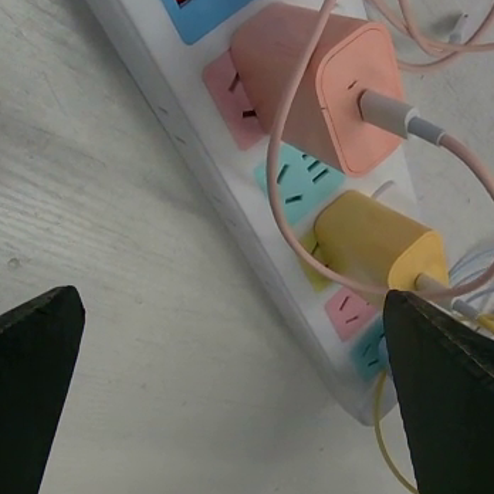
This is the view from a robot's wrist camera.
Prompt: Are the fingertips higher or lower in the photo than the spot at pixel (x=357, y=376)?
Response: Higher.

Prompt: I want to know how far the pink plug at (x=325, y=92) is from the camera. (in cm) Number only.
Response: 14.8

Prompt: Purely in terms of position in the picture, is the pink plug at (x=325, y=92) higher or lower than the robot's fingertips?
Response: Higher.

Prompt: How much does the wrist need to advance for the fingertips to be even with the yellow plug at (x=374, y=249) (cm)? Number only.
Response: 4.5

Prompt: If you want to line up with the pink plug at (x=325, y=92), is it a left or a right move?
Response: right

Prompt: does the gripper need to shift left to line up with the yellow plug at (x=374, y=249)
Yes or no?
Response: No.

